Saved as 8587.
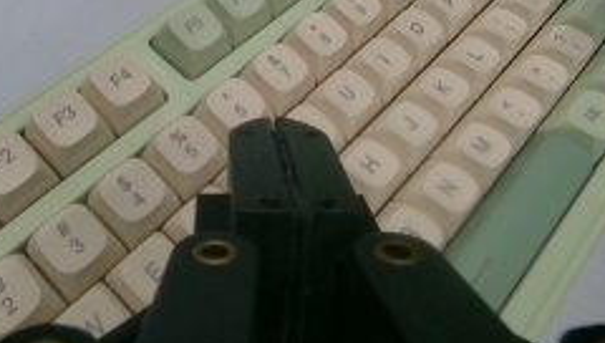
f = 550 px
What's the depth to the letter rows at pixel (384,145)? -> 6.2 inches.
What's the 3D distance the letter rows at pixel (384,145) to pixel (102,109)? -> 3.1 inches.
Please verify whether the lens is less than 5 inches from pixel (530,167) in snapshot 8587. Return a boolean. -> False
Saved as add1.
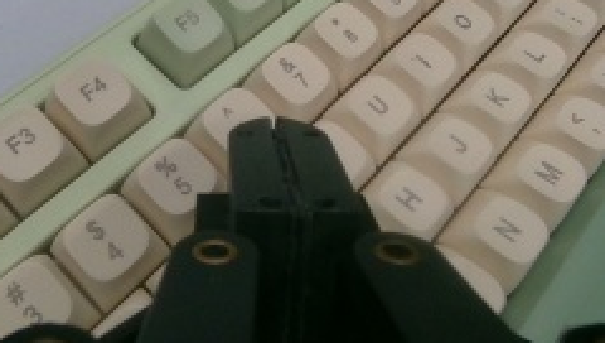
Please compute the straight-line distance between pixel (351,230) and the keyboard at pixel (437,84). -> 2.9 inches.
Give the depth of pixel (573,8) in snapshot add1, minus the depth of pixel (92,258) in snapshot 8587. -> 1.4 inches.
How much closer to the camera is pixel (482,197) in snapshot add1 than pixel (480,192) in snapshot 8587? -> 1.1 inches.
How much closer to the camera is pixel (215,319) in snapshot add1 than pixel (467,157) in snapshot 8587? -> 4.0 inches.
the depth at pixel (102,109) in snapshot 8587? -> 5.6 inches.
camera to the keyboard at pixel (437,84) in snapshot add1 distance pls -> 5.5 inches.
